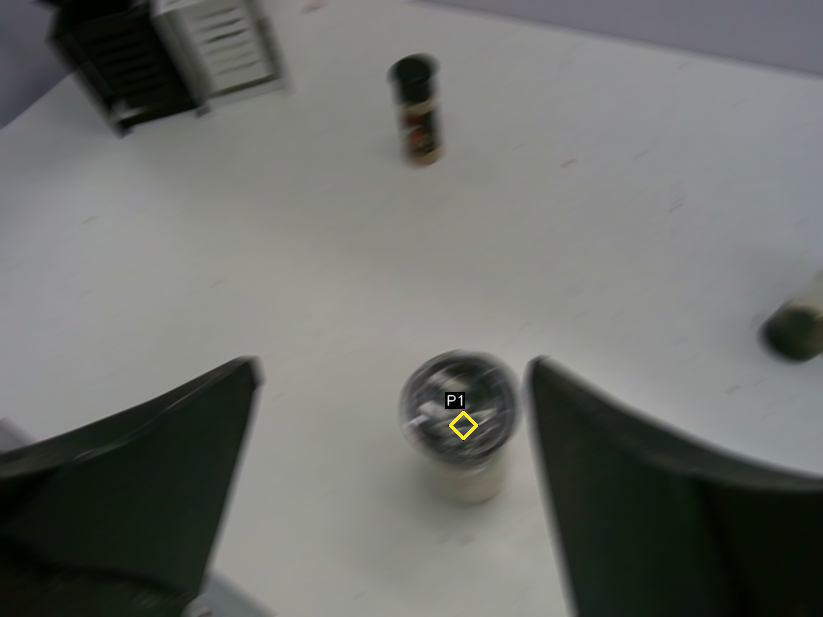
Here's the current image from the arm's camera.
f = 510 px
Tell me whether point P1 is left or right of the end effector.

Right

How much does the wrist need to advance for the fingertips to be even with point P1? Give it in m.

Around 0.042 m

